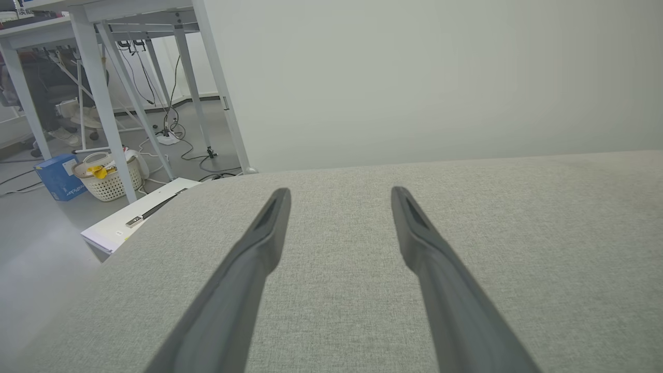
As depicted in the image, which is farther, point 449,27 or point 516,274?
point 449,27

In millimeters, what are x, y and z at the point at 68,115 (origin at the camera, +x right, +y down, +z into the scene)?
(-1858, -446, 1702)

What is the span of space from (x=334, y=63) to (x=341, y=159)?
0.229 meters

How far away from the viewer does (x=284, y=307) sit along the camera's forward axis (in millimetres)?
210

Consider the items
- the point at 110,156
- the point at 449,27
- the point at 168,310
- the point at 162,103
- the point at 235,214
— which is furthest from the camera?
the point at 162,103

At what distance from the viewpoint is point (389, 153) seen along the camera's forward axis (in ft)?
2.076

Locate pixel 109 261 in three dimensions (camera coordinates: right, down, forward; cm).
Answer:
(-26.7, 10.1, 29.4)

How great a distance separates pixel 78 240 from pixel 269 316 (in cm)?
107.0

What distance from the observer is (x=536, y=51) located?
486 millimetres

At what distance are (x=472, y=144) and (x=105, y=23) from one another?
4.381ft

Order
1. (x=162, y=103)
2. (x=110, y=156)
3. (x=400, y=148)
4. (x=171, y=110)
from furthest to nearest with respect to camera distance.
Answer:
(x=162, y=103)
(x=171, y=110)
(x=110, y=156)
(x=400, y=148)

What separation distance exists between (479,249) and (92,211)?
53.23 inches

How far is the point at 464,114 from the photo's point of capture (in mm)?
565

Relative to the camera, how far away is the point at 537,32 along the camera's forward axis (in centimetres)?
47.0

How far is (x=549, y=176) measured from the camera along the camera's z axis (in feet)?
1.103

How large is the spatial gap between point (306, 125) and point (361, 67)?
0.606 feet

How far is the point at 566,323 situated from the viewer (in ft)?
0.569

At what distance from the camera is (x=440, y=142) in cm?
60.4

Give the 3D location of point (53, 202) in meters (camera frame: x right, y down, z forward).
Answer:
(-1.262, 0.113, 1.087)

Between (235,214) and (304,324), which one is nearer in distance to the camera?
(304,324)

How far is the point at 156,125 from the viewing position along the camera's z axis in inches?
73.62

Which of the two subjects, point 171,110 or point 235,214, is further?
point 171,110

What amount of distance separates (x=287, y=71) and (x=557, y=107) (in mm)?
599
